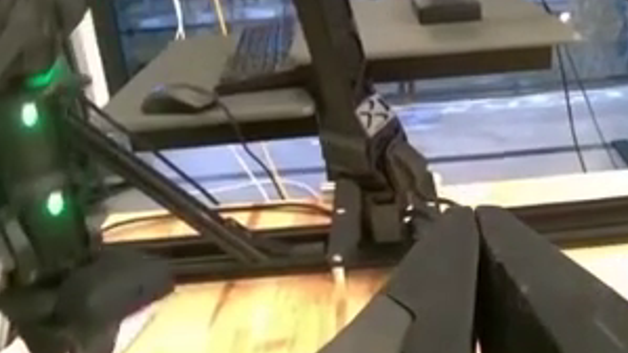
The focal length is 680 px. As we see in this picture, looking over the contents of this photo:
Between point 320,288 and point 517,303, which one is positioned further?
point 320,288

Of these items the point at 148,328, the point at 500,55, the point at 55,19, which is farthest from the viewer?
the point at 500,55

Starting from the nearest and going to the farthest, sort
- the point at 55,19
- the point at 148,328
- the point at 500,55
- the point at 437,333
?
the point at 437,333, the point at 55,19, the point at 148,328, the point at 500,55

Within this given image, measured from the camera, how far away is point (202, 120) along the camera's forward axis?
1.065m

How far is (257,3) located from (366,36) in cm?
254.4

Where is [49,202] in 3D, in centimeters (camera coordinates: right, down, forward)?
(-15.3, 1.4, 42.7)

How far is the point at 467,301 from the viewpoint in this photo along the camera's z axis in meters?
0.071

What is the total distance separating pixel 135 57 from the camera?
3750mm

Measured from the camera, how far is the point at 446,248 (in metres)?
0.086

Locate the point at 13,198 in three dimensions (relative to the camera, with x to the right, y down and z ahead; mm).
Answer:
(-169, 11, 419)

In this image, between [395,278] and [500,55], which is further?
[500,55]

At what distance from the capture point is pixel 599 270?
656mm

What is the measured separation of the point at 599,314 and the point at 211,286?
686mm

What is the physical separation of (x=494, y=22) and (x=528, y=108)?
2.497m

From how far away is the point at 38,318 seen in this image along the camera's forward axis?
1.536 ft

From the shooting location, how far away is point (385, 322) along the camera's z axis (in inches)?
2.68

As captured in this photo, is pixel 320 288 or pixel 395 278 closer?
pixel 395 278

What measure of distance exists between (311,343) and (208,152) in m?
0.547

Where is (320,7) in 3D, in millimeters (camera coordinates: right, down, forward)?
(7, -151, 603)

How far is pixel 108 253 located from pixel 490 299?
1.281 feet

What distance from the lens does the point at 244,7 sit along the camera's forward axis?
141.11 inches

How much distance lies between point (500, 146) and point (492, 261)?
3.136m

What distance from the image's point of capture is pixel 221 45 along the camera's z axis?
1449 mm
